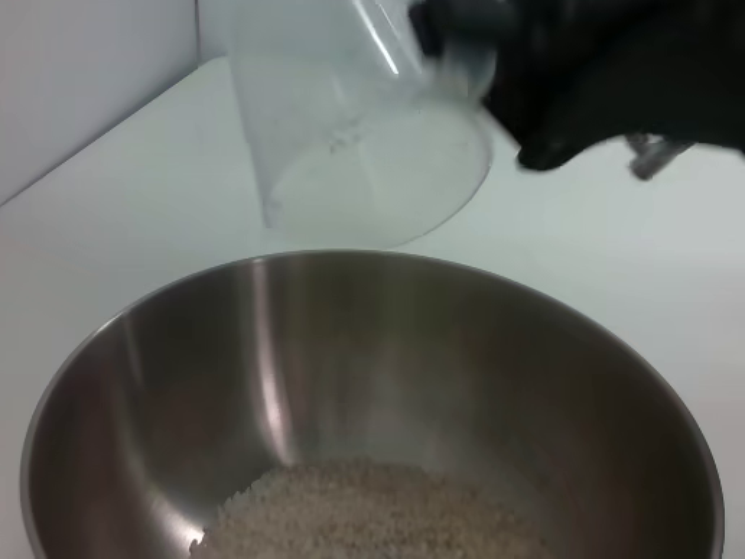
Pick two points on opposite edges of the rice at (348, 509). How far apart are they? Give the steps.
Actual size ≈ 11.8 cm
Edges: (218, 509), (507, 509)
Apparent size = 507 − 218 = 289 px
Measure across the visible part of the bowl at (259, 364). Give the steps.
Actual size ≈ 21.9 cm
Edges: (39, 405), (682, 405)
Apparent size = 682 − 39 = 643 px
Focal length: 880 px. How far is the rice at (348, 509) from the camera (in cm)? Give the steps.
Distance from the camera = focal length × actual size / apparent size = 880 × 11.8 / 289 = 35.9 cm
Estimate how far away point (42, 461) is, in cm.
28.6
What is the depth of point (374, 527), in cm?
36.3
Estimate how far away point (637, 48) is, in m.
0.32
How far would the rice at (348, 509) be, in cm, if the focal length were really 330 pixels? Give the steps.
Distance from the camera = focal length × actual size / apparent size = 330 × 11.8 / 289 = 13.5 cm
